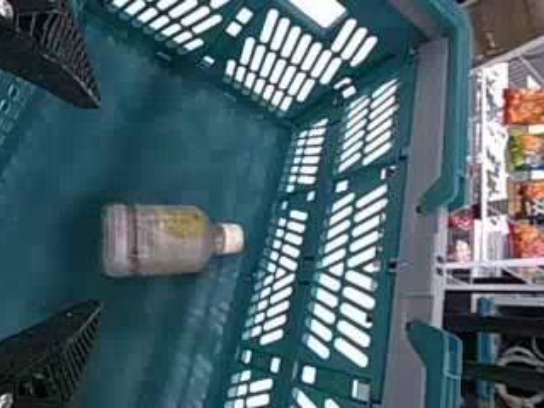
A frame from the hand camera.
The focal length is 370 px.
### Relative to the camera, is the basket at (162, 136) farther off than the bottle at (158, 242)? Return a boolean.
true

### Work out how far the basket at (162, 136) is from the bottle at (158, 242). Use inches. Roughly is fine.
5 inches

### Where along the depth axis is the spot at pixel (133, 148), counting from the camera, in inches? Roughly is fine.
15 inches

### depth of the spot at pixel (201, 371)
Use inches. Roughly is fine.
15 inches

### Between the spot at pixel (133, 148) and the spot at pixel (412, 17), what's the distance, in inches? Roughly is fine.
11 inches

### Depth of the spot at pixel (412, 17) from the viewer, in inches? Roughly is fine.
12 inches

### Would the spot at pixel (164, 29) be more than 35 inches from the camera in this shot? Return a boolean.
false

